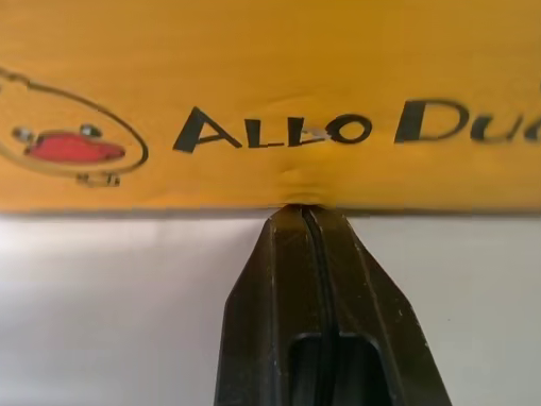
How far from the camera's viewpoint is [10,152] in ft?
0.252

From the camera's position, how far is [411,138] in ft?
0.230

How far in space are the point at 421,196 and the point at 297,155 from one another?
0.028 metres

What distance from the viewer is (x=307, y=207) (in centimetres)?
8.7

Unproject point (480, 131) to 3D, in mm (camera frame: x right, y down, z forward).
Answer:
(34, -12, 68)

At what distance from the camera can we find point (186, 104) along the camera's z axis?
2.57 inches

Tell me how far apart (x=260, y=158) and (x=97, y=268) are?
5.3 centimetres

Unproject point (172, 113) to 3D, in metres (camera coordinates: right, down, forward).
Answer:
(-0.016, -0.014, 0.067)

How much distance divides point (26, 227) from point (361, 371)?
0.297ft

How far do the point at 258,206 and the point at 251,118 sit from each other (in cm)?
2.8

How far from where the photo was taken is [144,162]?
0.255 feet

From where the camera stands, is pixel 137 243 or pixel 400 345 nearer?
pixel 400 345

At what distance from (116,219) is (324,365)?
6.6 centimetres

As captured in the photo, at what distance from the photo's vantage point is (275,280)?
6.7 centimetres

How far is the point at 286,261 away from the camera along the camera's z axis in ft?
0.231

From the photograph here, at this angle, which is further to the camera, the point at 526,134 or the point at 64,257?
the point at 64,257

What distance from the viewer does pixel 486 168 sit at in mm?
75

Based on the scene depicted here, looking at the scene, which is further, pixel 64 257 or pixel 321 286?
pixel 64 257

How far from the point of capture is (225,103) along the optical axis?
0.065 meters

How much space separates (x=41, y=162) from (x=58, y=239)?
0.033m

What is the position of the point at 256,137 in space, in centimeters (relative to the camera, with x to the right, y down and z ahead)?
(-0.2, -1.1, 7.1)
